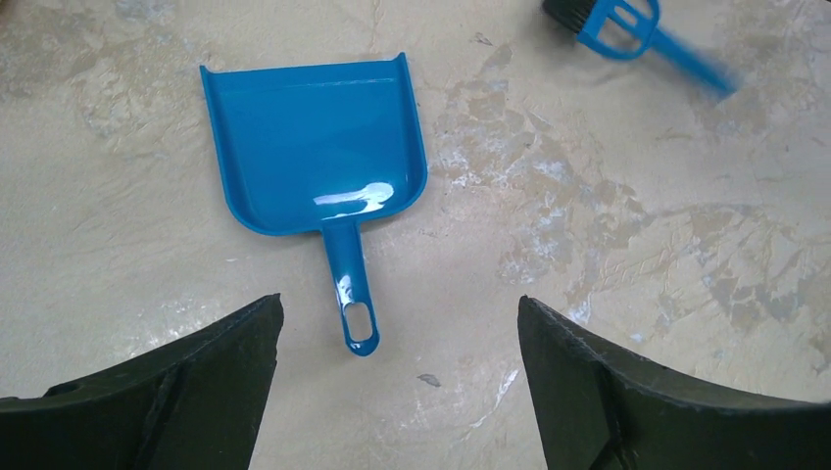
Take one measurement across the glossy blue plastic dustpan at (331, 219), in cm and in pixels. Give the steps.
True size: about 18.2 cm
Edge pixels: (304, 66), (356, 353)
Size in the image = sqrt((356 - 304)^2 + (353 - 66)^2) = 292 px
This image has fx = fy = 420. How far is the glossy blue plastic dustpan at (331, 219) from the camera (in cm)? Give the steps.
Distance = focal length * true size / size in the image = 420 * 18.2 / 292 = 26.2 cm
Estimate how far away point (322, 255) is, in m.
0.256
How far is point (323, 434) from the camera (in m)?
0.241
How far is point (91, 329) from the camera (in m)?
0.225
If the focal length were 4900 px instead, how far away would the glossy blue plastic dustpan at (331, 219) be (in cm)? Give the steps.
Distance = focal length * true size / size in the image = 4900 * 18.2 / 292 = 305.4 cm
